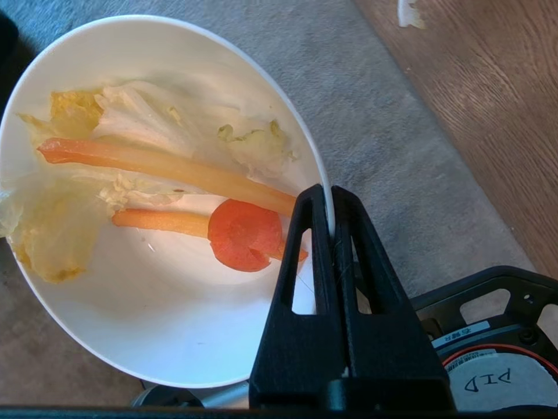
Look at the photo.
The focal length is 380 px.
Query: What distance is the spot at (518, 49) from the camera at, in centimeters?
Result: Approximately 61.9 cm
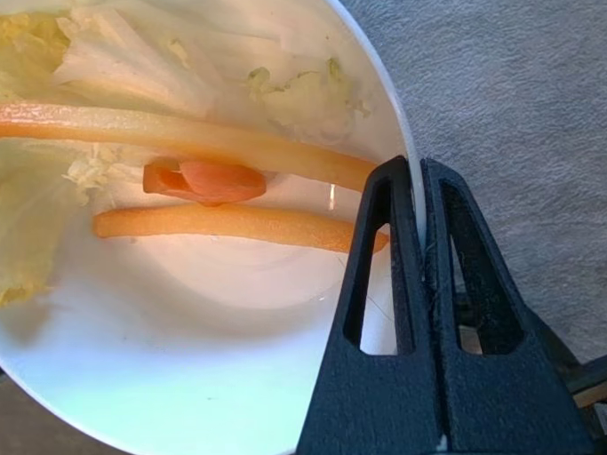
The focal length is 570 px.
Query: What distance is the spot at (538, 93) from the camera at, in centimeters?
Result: Approximately 68.2 cm
